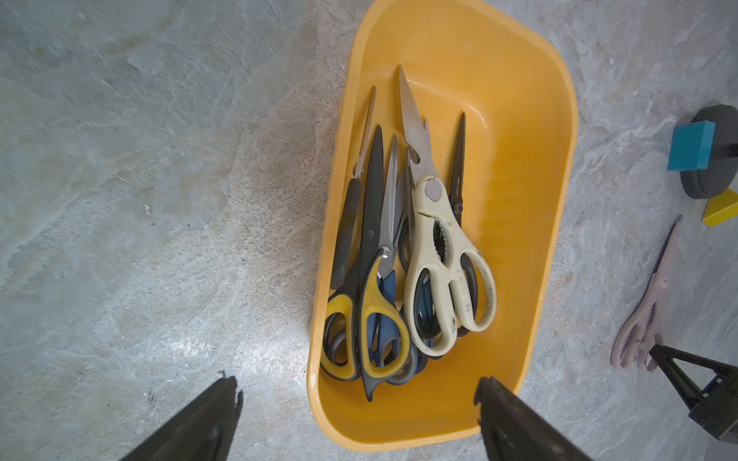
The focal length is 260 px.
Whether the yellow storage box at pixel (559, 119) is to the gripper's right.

yes

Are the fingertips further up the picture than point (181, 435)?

yes

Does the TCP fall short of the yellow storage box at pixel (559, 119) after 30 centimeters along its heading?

no

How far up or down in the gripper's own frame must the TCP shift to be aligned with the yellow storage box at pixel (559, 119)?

up 7.8 centimeters

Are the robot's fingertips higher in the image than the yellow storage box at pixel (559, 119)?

no

